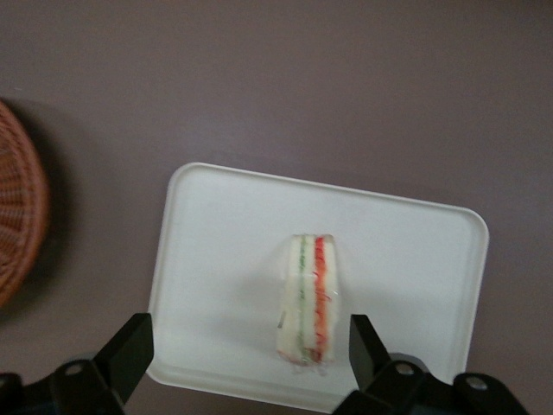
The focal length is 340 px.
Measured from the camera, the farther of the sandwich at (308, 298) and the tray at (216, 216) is the tray.
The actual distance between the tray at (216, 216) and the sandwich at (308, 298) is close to 148 mm.
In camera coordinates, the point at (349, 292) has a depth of 400 mm.
